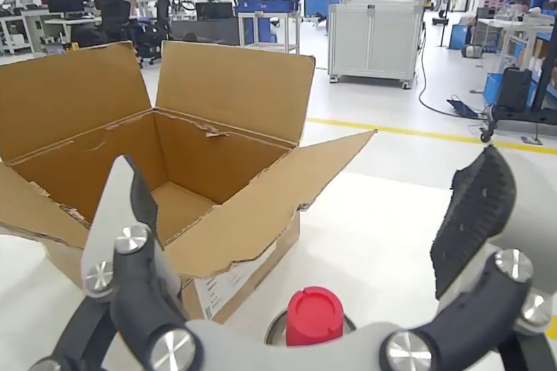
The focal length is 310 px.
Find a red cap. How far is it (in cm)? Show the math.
Location: (314, 311)
Endpoints: (287, 316), (343, 316)
Size in pixels = 343 - 287 = 56 px
Physical size ≈ 3.2 cm
Distance = focal length * physical size / size in pixels = 310 * 3.2 / 56 = 17.7 cm
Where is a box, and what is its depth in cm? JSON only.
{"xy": [224, 166], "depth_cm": 50.2}
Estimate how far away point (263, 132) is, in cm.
44.4
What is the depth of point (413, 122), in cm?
260.2
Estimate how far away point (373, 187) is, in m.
0.614
